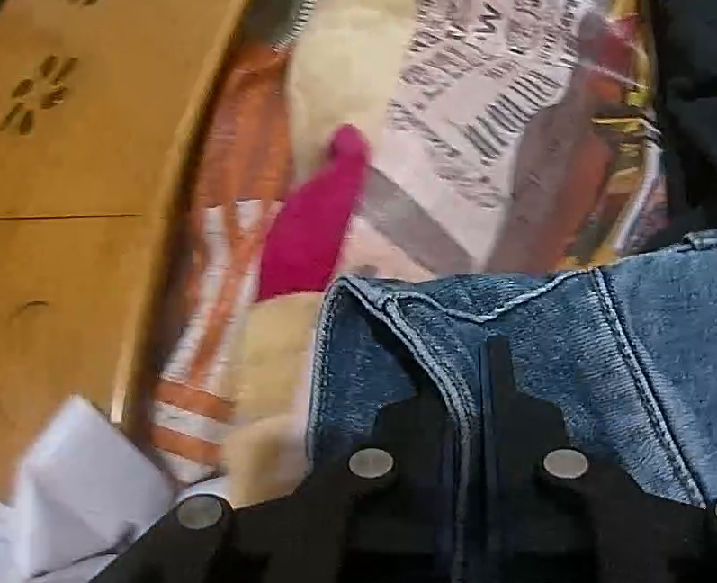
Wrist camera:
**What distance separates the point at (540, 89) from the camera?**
20.1 centimeters

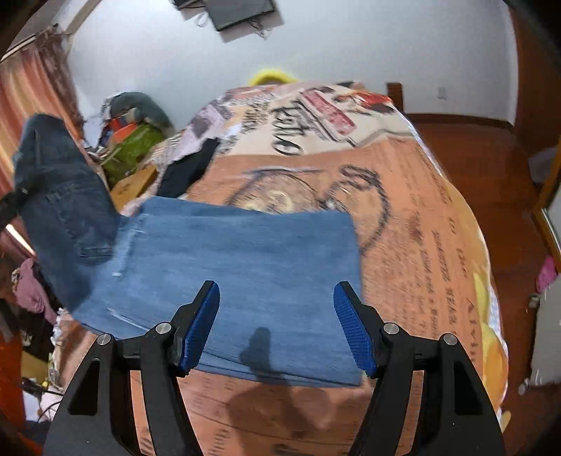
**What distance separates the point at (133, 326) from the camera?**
17.5 centimeters

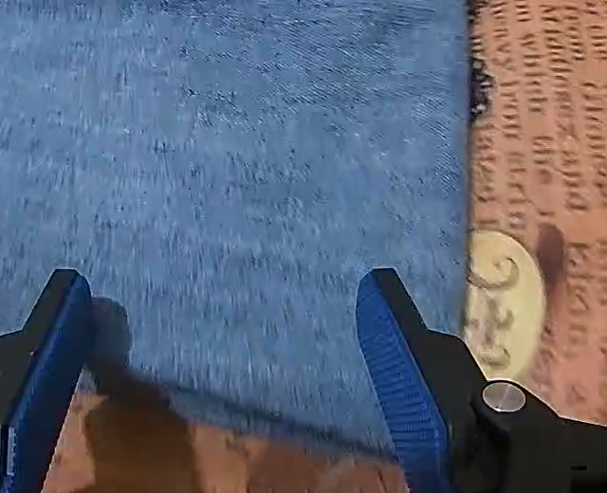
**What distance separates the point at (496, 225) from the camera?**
15.6 centimeters

